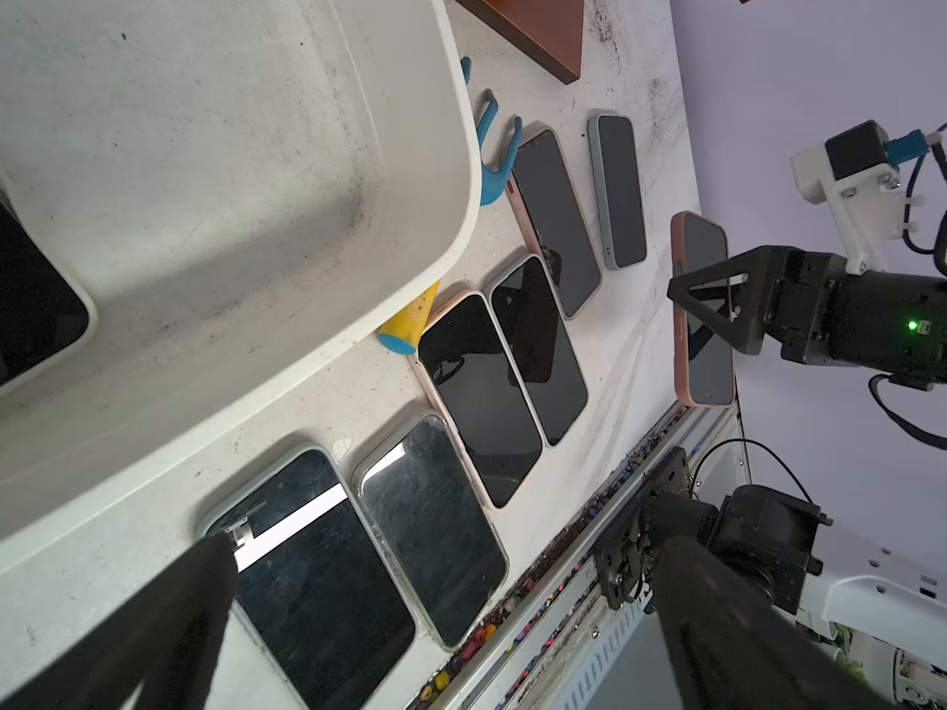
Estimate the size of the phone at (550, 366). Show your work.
Real size ≈ 14.8 cm
Opposite edges: (510, 269), (573, 422)
Size in pixels = √((573 − 510)² + (422 − 269)²) = 165 px
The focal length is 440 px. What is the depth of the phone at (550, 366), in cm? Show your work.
Distance = focal length × real size ÷ size in pixels = 440 × 14.8 ÷ 165 = 39.5 cm
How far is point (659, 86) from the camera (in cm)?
56.1
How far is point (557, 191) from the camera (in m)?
0.401
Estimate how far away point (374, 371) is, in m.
0.286
